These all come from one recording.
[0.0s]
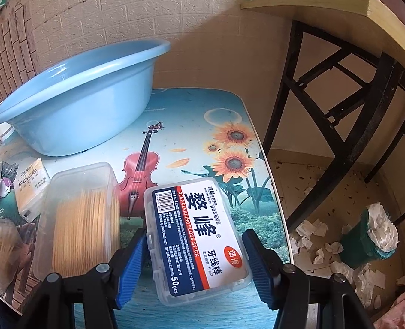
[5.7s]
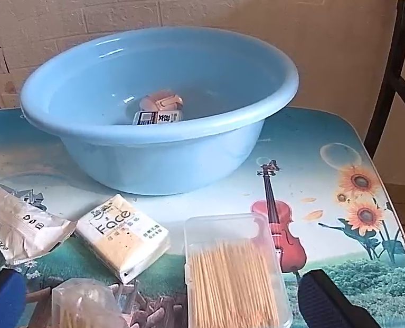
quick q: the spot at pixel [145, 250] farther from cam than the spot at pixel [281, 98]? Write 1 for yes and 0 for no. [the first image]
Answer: 0
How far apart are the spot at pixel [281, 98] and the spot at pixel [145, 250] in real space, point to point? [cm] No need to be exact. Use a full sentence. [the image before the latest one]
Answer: distance from the spot at pixel [281, 98] to the spot at pixel [145, 250] is roughly 64 centimeters
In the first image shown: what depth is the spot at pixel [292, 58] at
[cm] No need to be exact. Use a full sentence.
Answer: The estimated depth of the spot at pixel [292, 58] from the camera is 46 centimeters.
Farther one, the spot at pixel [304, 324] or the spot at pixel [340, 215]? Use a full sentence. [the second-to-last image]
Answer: Of the two, the spot at pixel [304, 324] and the spot at pixel [340, 215], the farther is the spot at pixel [340, 215].
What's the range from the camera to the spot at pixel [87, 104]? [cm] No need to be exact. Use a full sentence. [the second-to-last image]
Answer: The distance between the lens and the spot at pixel [87, 104] is 13 centimeters.
